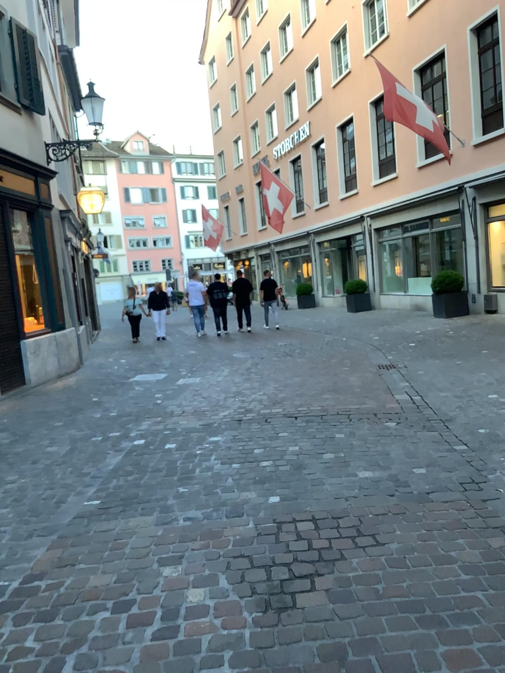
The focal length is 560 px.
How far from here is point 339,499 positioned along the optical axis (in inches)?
128

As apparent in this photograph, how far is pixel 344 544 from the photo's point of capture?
8.85 feet

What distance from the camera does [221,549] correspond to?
2.75 metres

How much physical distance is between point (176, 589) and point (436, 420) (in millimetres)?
3002

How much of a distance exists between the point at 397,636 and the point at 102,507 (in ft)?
6.78

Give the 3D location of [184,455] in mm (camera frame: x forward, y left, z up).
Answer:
(4398, 524, -981)

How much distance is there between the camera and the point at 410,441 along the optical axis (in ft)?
14.0

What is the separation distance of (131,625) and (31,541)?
1.17 meters

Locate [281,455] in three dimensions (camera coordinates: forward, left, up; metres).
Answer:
(4.19, -0.22, -0.93)

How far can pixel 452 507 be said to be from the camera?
9.97ft

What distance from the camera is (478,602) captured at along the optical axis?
2.17m

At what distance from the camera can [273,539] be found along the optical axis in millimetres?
2809

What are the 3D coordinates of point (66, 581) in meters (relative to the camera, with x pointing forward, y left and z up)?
(2.62, 0.86, -1.17)

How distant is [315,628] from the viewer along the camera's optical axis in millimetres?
2066

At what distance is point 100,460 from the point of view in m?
4.47
